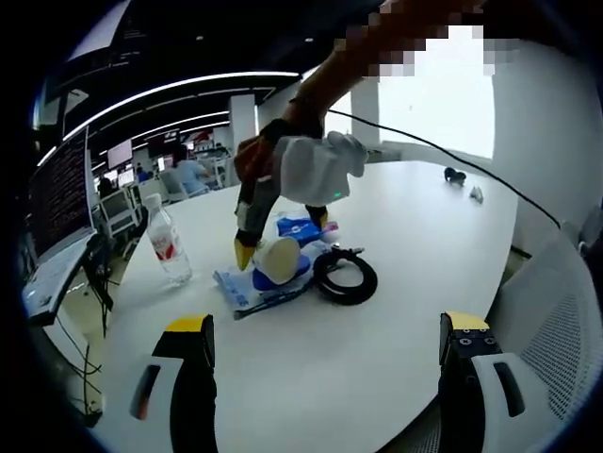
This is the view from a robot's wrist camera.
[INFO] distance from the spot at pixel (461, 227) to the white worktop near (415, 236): 18 centimeters.
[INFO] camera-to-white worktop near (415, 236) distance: 44 centimeters.
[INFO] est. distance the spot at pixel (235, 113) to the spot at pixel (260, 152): 616 centimeters.
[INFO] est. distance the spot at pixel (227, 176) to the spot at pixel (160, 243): 162 centimeters.
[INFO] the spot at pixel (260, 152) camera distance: 22 centimeters.
